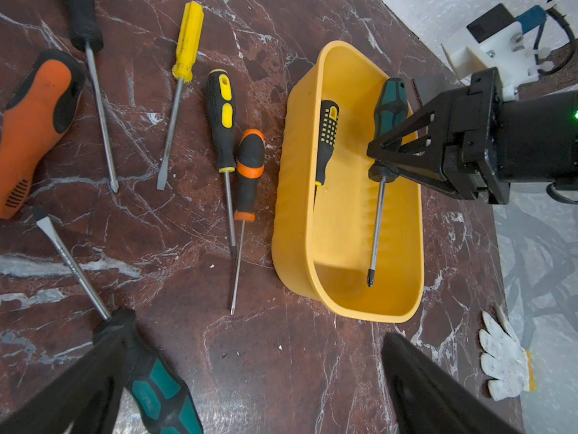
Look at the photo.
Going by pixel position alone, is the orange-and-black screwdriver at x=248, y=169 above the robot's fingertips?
Yes.

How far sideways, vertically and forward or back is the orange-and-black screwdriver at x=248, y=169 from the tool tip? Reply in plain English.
0.2 centimeters left, 0.6 centimeters up and 15.4 centimeters forward, relative to the hand.

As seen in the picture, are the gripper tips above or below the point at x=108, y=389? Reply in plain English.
In the picture, the gripper tips are above the point at x=108, y=389.

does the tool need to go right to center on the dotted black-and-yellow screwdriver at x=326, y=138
Yes

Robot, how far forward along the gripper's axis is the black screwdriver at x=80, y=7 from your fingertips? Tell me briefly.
About 15.5 centimeters.

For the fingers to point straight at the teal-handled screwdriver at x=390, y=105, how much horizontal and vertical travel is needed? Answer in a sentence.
The offset is 14.5 centimeters right and 4.7 centimeters up.

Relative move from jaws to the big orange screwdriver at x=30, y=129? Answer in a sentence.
The big orange screwdriver at x=30, y=129 is 12.6 centimeters left, 5.4 centimeters up and 8.7 centimeters forward.

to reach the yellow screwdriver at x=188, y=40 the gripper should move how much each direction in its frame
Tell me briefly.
Looks like 5.4 centimeters left, 10.1 centimeters up and 19.5 centimeters forward.

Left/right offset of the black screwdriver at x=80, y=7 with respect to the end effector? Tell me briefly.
Just about 11.8 centimeters left.

